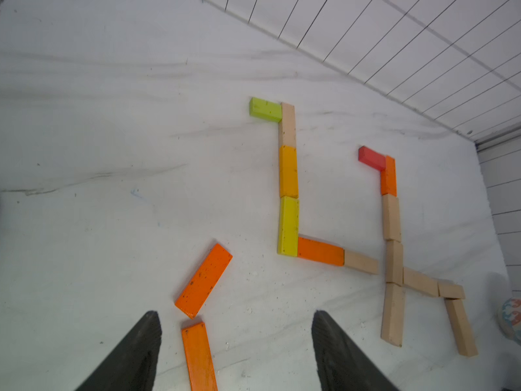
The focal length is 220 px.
Prompt: Estimate the straight-line distance from the gripper tips to the green head block at (265, 109). (in metres) No need to be exact.
Response: 0.37 m, roughly.

Prompt: How far is the wood body block at (360, 262) from where the fingertips are? (in metres) No need to be exact.
Response: About 0.36 m.

Prompt: Tell the distance of the fingers tips to the orange body block at (321, 252). (in metres) No need to be exact.
Response: Estimated at 0.30 m.

